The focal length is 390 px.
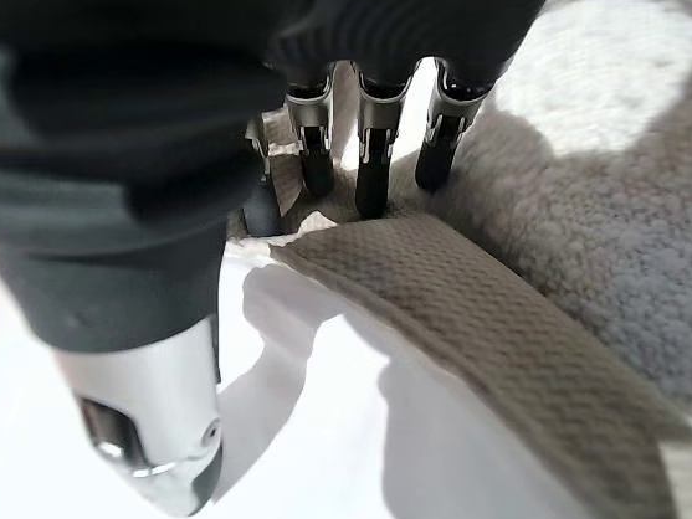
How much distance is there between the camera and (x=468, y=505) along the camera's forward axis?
99 millimetres

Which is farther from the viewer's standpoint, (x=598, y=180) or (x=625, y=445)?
(x=598, y=180)

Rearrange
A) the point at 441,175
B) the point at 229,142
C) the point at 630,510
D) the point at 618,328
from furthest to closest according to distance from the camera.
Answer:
the point at 441,175 > the point at 618,328 > the point at 630,510 > the point at 229,142

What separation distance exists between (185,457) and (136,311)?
0.036m

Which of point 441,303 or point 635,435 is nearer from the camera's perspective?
point 635,435

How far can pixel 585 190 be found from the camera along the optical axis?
13.6cm

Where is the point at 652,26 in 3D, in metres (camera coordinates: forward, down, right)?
(0.151, -0.083, 0.110)

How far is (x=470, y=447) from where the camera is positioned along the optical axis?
0.339 ft

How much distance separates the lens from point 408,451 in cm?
10.7

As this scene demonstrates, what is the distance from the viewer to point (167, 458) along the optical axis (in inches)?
2.91

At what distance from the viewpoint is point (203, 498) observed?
0.281 feet

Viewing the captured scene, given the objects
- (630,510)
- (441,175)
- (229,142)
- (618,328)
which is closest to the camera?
(229,142)

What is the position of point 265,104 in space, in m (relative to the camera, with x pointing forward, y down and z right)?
(0.058, -0.022, -0.012)

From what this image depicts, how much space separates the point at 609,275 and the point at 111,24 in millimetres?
136

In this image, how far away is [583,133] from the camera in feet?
0.478

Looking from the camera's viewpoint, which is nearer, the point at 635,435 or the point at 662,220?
the point at 635,435

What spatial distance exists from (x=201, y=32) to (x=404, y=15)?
1.45 inches

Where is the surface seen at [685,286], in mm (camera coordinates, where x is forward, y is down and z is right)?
(116, 8, 96)

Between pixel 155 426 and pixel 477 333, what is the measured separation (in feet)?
0.282

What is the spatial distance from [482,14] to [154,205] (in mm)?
64

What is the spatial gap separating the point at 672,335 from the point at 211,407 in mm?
125

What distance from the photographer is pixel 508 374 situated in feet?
0.345

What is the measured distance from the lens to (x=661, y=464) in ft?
0.291
